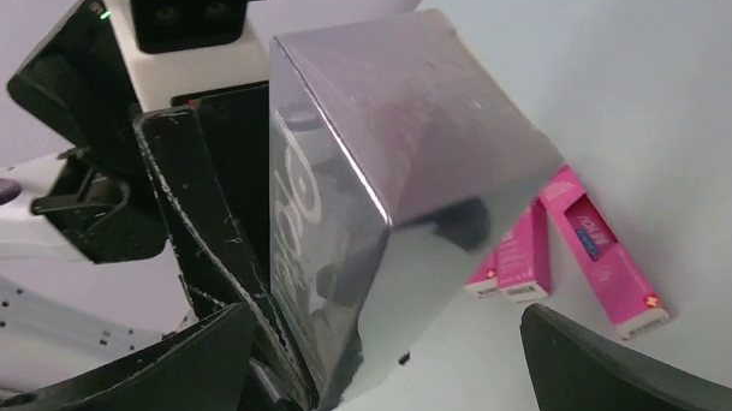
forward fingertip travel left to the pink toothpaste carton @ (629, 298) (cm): 11.0
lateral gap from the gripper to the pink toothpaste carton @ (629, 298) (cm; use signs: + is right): 17.6
